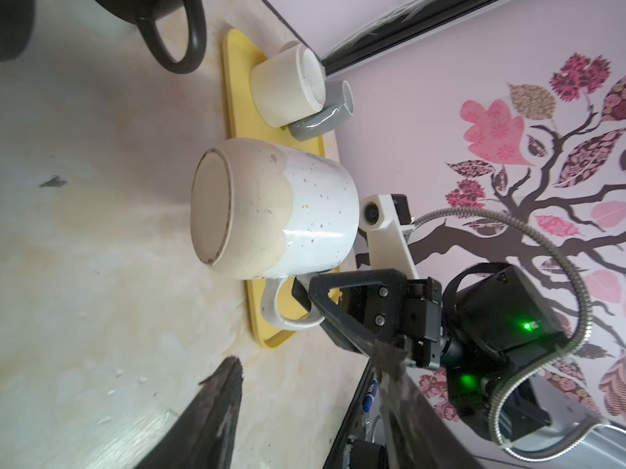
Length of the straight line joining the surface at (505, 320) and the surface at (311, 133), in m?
0.354m
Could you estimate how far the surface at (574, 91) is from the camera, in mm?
521mm
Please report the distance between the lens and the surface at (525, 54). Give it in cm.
54.3cm
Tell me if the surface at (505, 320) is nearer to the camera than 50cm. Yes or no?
yes
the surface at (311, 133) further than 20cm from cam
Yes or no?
yes
